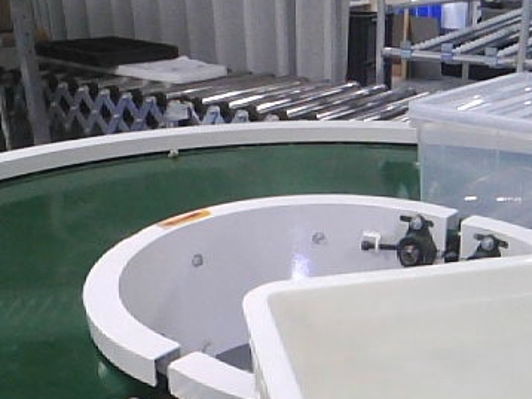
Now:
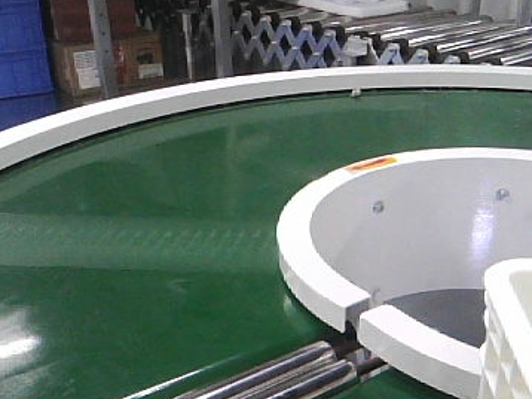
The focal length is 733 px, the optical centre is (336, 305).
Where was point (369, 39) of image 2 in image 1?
[189, 103]
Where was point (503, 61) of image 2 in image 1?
[318, 117]
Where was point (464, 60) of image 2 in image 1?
[282, 118]
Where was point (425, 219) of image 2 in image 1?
[247, 269]
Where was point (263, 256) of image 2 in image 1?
[73, 320]
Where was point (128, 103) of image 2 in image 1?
out of view
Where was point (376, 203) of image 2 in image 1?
[195, 256]
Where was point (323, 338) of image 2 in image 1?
[135, 395]
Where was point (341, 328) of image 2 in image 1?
[152, 382]
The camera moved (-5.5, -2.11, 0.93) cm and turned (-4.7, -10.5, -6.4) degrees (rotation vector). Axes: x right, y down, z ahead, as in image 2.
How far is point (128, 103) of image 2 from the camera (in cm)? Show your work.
Match in image 1: out of view, so can't triangulate
Depth: about 139.8 cm
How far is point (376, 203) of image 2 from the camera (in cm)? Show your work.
Match in image 1: (195, 256)
Lens distortion: small
Corrected for the turn = (195, 256) rotated by (4.7, 10.5, 6.4) degrees = (340, 189)
Disparity in x = 340 - 376 = -36 px
Pixels from centre = 340 - 336 = 4 px
Depth = (focal length * move right - pixels from centre * move ahead) / disparity = (733 * (-5.5) - 4 * 0.93) / (-36) = (-4031.5 - 3.72) / (-36) = -4035.22 / (-36) = 112.1 cm
